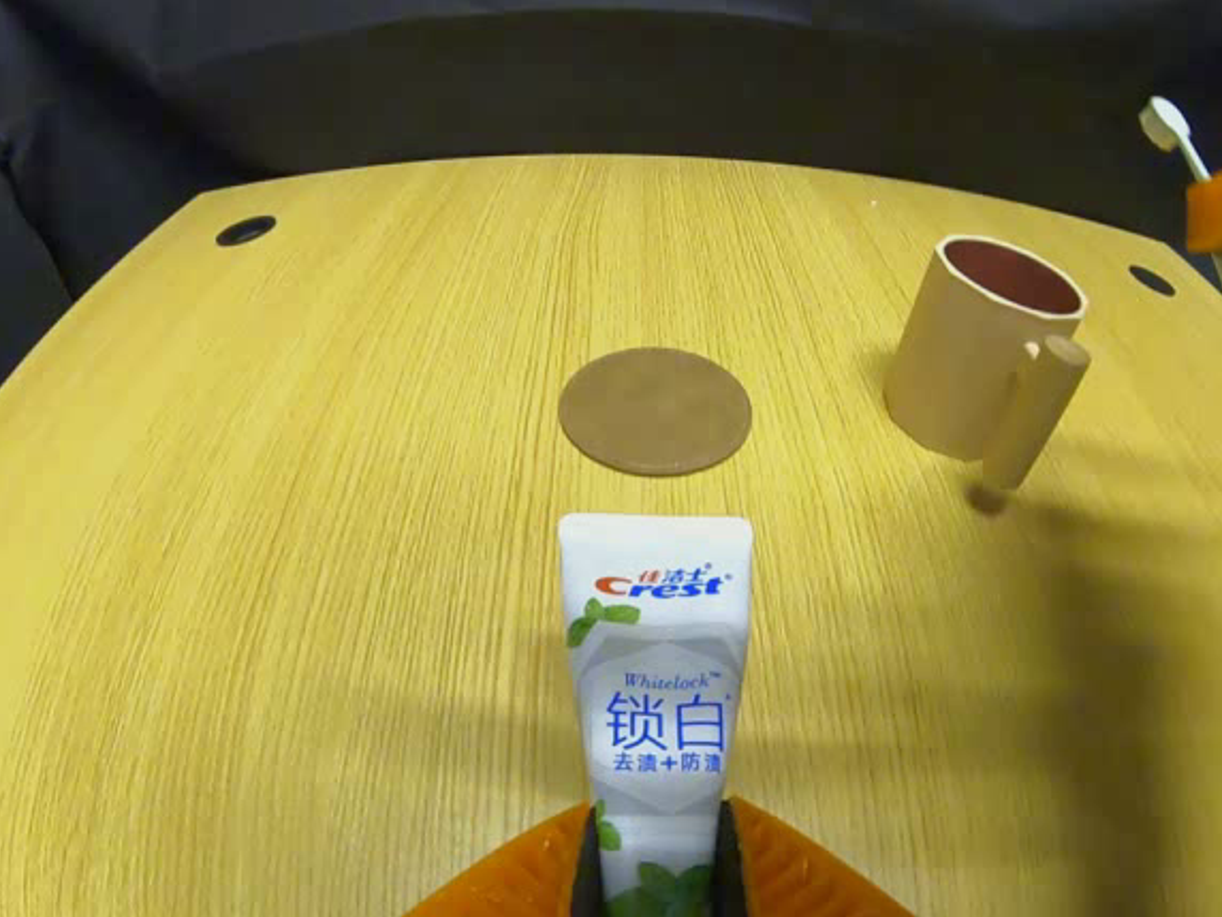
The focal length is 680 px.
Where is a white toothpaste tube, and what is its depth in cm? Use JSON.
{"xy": [650, 565], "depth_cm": 13.2}
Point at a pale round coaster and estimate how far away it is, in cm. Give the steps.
Pixel: (650, 400)
Edge pixels: (560, 412), (750, 412)
Apparent span = 750 - 560 = 190 px
True span ~ 9.3 cm
Distance from the camera = focal length * true span / apparent span = 680 * 9.3 / 190 = 33.3 cm
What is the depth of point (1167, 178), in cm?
49.7
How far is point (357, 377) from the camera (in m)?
0.326
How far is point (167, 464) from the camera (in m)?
0.277
